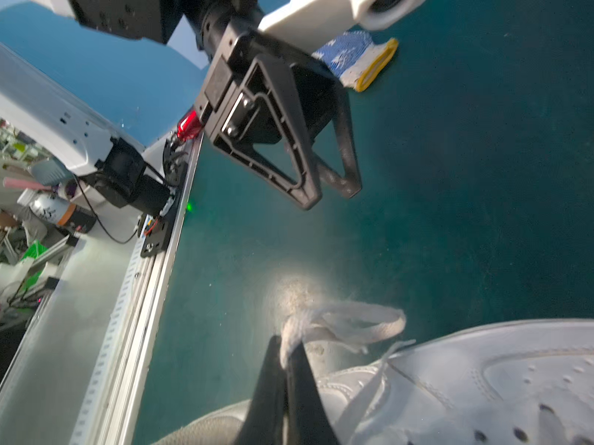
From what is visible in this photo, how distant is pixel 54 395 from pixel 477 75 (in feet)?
2.446

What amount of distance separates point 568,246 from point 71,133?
0.515 meters

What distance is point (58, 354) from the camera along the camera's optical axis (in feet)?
1.584

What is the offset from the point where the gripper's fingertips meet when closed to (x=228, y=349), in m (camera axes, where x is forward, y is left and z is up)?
(0.173, 0.067, -0.081)

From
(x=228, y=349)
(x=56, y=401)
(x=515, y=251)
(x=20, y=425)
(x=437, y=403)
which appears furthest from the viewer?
(x=20, y=425)

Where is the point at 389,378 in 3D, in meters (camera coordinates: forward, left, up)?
(0.163, -0.056, -0.088)

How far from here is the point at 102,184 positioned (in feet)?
1.223

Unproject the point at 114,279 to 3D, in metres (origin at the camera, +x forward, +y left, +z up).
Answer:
(0.486, 0.368, -0.105)

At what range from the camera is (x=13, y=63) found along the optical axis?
0.264m

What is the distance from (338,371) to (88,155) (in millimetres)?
408

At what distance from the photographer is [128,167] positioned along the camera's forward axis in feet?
1.288

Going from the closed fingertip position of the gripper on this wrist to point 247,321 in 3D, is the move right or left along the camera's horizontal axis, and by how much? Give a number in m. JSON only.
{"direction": "left", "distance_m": 0.046}

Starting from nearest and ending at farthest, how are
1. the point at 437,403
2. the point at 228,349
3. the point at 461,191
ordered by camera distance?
the point at 437,403, the point at 461,191, the point at 228,349

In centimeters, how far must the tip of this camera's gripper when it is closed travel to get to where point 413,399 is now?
10.4

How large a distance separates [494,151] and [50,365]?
77.1cm

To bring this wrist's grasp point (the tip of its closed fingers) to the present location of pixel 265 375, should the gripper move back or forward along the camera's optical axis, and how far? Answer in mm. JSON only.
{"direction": "back", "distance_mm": 23}

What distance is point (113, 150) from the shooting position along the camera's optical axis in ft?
1.218

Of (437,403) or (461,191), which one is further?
(461,191)

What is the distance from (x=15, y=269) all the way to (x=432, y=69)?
1.268 metres

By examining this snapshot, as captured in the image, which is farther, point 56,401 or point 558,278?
point 56,401

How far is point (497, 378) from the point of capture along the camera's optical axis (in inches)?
5.61

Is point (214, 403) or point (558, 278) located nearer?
point (558, 278)

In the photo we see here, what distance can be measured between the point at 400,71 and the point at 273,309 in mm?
299

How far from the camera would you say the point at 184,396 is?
276 millimetres

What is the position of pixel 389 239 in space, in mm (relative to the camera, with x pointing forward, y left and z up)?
(226, -80, -13)

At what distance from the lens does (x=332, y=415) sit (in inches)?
6.07

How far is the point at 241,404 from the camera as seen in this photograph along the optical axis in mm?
233
